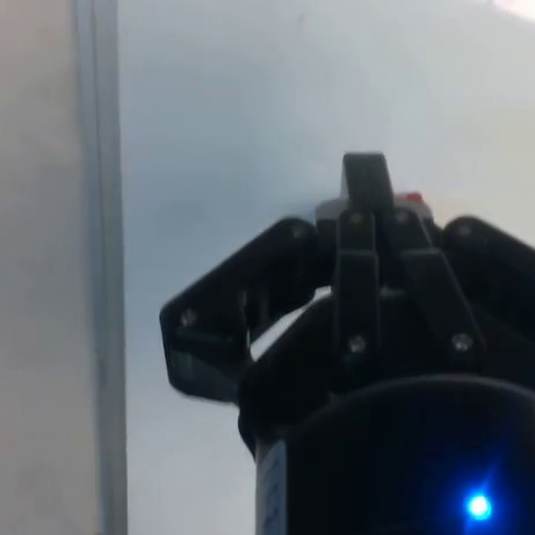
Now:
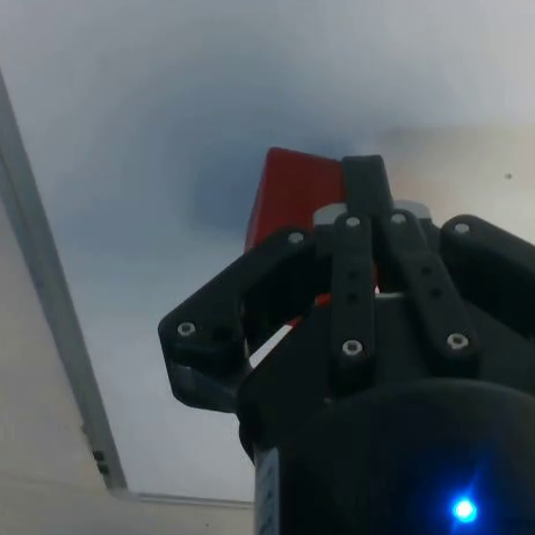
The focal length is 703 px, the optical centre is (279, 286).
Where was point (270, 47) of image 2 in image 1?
[315, 197]
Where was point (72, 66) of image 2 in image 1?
[174, 205]
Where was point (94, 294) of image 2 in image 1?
[146, 388]
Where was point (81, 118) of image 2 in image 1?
[172, 243]
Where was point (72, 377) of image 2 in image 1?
[106, 473]
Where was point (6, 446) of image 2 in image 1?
out of view
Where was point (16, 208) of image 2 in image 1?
[102, 312]
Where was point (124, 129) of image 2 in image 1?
[201, 251]
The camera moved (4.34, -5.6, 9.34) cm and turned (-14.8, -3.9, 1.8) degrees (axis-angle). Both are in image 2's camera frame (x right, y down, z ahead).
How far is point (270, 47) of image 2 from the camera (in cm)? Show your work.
In image 1: (315, 197)
Lens distortion: small
Corrected for the turn = (315, 197) rotated by (14.8, 3.9, -1.8) degrees = (362, -1)
Shift in x = 362 - 270 = 92 px
Pixels from centre = 362 - 279 = 83 px
Depth = (focal length * move right - pixels from centre * move ahead) / shift = (703 * 4.34 - 83 * 9.34) / 92 = (3051.02 - 775.22) / 92 = 2275.8 / 92 = 24.7 cm
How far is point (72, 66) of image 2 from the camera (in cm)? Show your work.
In image 1: (174, 205)
Lens distortion: small
Corrected for the turn = (174, 205) rotated by (14.8, 3.9, -1.8) degrees = (212, 15)
Shift in x = 212 - 72 = 140 px
Pixels from centre = 212 - 279 = -67 px
Depth = (focal length * move right - pixels from centre * move ahead) / shift = (703 * 4.34 - (-67) * 9.34) / 140 = (3051.02 - (-625.78)) / 140 = 3676.8 / 140 = 26.3 cm
